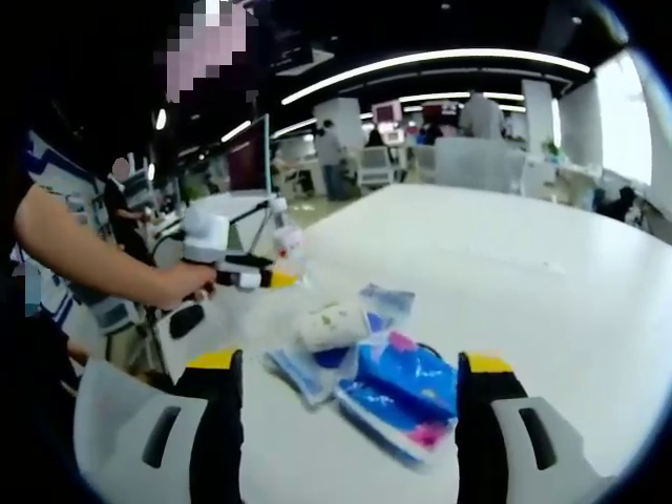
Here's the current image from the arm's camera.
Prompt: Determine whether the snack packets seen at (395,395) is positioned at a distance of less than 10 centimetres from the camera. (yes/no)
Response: no

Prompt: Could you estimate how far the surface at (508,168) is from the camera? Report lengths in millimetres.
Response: 903 millimetres

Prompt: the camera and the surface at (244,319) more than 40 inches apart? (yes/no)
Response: no

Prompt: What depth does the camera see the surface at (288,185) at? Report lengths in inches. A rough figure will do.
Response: 172 inches

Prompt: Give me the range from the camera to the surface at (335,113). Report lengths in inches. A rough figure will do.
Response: 179 inches

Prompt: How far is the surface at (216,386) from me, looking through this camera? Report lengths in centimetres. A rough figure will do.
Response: 7 centimetres

